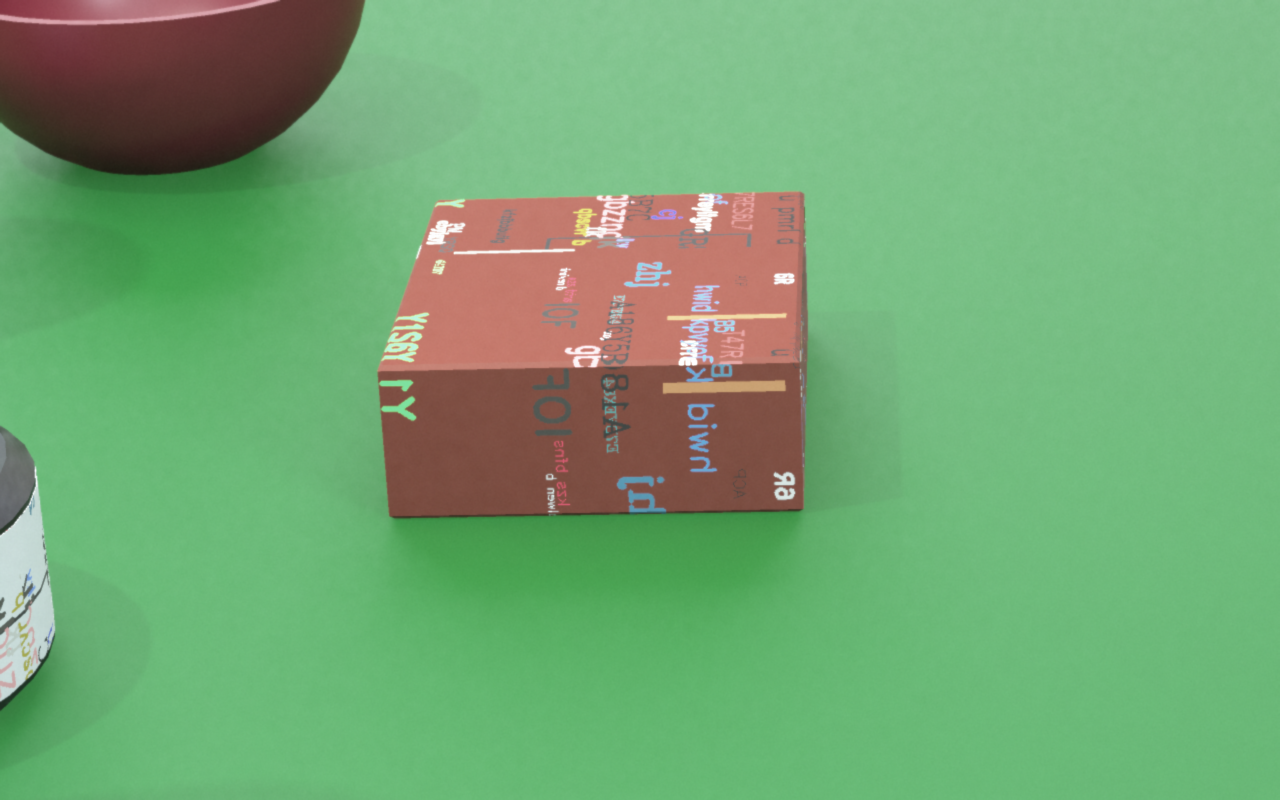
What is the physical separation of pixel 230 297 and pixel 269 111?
76mm

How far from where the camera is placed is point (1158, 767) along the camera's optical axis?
47.2cm

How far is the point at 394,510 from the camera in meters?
0.563

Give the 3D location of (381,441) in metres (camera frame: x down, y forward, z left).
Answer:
(0.008, 0.597, 0.047)

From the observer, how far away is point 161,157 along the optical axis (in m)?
0.733

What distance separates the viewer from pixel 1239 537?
543 mm

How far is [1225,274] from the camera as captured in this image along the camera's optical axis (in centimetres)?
65.7

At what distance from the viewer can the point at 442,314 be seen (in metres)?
0.575

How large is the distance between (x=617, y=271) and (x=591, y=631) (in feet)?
0.302

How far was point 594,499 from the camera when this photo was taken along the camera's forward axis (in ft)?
1.838

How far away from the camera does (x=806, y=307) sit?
625 mm

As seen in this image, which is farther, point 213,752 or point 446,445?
point 446,445

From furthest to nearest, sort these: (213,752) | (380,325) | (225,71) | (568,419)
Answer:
1. (225,71)
2. (380,325)
3. (568,419)
4. (213,752)

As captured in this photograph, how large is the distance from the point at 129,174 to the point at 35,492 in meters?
0.249

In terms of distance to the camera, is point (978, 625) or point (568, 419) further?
point (568, 419)

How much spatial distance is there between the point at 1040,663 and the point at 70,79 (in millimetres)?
299

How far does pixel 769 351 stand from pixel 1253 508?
0.086 metres

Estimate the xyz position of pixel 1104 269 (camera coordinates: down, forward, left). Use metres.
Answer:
(-0.026, 0.662, -0.094)

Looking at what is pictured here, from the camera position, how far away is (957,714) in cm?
49.0

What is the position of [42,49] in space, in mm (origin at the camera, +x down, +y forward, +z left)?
(-76, 709, 129)

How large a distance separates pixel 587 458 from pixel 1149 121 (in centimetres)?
24.1

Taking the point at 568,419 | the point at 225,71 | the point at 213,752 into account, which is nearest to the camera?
the point at 213,752
